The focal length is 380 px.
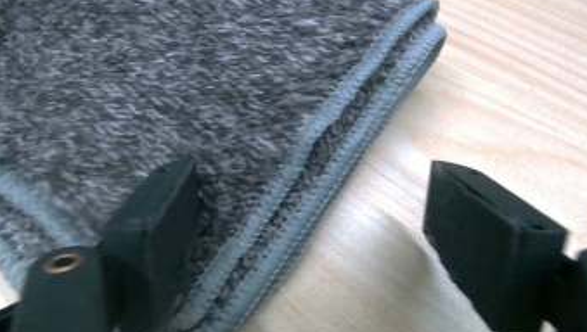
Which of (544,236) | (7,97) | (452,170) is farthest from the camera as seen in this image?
(7,97)

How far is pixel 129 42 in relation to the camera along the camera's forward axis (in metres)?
0.103

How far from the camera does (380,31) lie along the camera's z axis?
0.114m

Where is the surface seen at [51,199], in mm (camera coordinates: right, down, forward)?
(-61, 9, 92)

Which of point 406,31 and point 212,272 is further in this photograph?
point 406,31

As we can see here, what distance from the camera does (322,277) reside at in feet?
0.341

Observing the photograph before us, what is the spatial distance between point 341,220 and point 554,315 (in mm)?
56

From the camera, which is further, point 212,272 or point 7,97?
point 7,97

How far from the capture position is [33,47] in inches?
4.75

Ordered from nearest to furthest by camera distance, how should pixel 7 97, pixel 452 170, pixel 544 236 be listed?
pixel 544 236
pixel 452 170
pixel 7 97

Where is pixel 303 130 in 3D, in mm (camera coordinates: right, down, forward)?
(3, -10, 101)

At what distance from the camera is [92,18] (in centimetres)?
11.4

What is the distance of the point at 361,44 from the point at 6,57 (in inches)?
4.57

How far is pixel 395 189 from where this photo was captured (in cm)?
11.9

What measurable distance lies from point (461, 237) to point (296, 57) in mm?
67

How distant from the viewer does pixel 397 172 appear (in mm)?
122

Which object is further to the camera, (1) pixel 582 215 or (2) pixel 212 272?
(1) pixel 582 215

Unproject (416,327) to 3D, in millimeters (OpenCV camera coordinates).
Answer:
(32, 42, 100)

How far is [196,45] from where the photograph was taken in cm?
10.9

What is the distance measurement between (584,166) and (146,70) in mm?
142

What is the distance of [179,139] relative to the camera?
0.297 ft

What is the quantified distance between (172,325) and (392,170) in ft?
0.260
